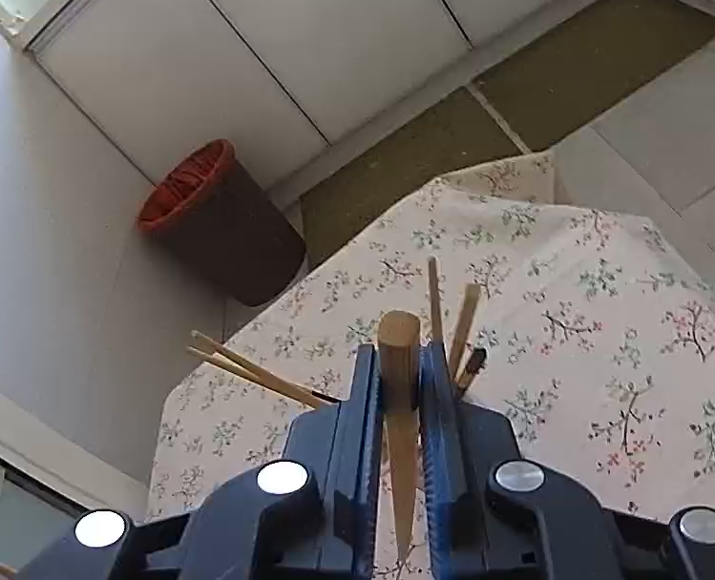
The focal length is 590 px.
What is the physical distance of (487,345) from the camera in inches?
20.04

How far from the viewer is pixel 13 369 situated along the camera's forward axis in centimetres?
73.7

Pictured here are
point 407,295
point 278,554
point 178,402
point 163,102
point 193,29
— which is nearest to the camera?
point 278,554

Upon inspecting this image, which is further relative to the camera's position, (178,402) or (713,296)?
(178,402)

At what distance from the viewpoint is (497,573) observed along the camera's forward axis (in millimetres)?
70

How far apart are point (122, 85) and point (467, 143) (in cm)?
78.2

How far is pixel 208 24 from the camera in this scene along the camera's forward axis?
1141 millimetres

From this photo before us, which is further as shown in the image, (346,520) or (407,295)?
(407,295)

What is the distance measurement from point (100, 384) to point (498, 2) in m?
1.135

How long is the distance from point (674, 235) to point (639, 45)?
53.5cm

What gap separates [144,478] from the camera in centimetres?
85.9

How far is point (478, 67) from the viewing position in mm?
1302

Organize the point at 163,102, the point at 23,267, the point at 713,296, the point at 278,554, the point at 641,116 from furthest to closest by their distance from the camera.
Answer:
the point at 163,102 → the point at 641,116 → the point at 23,267 → the point at 713,296 → the point at 278,554

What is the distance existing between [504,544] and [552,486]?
0.011m

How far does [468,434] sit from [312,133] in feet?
4.340

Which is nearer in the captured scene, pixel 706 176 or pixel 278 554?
pixel 278 554

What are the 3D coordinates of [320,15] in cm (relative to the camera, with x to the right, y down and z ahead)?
(-8.7, -58.5, 116.5)

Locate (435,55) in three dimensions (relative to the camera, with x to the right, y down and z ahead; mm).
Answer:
(176, -535, 1264)

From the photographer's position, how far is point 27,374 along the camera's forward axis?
759 mm

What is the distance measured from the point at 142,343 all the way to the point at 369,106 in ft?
2.430

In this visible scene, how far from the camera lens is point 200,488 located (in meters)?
0.620

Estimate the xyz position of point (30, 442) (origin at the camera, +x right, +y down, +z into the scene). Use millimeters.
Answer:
(-372, 182, 581)

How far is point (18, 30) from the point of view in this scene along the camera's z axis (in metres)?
1.061
